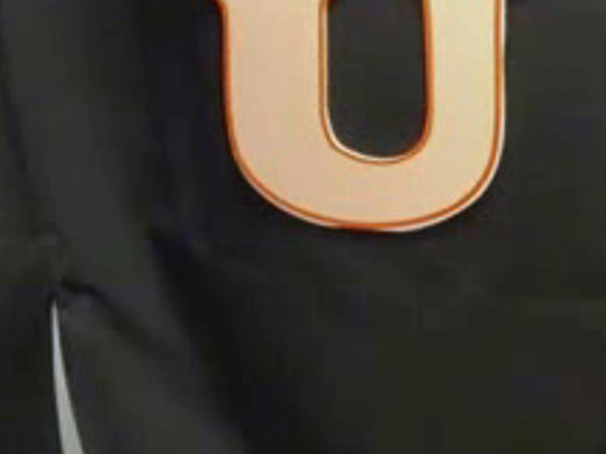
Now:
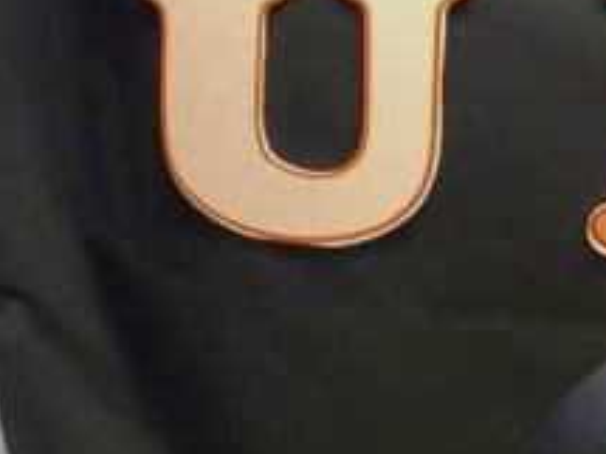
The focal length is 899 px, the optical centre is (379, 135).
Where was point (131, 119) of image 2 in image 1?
[195, 113]
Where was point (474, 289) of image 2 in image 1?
[543, 268]
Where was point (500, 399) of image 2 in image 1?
[571, 377]
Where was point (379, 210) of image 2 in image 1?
[445, 193]
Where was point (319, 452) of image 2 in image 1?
[394, 436]
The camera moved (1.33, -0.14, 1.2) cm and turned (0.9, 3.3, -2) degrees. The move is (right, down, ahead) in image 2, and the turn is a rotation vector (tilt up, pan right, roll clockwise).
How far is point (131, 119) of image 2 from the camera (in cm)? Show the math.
Match in image 1: (195, 113)
Lens distortion: too large to triangulate
Depth by eye ≈ 92.5 cm
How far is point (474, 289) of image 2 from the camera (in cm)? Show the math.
Match in image 1: (543, 268)
Lens distortion: too large to triangulate
Depth by eye ≈ 82.1 cm
